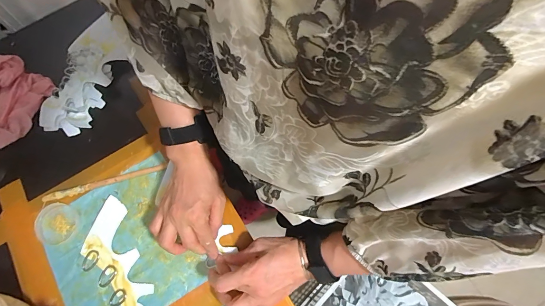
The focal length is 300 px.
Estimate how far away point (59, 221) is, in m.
0.459
